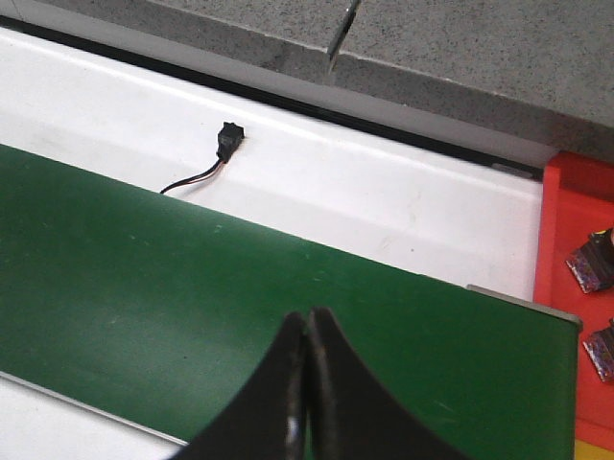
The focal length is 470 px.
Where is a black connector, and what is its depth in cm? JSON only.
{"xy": [231, 136], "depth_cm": 45.3}
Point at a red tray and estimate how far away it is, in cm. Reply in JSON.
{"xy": [578, 182], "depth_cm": 43.6}
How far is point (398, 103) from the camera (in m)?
0.424
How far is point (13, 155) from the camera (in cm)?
35.9
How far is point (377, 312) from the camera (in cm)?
30.8
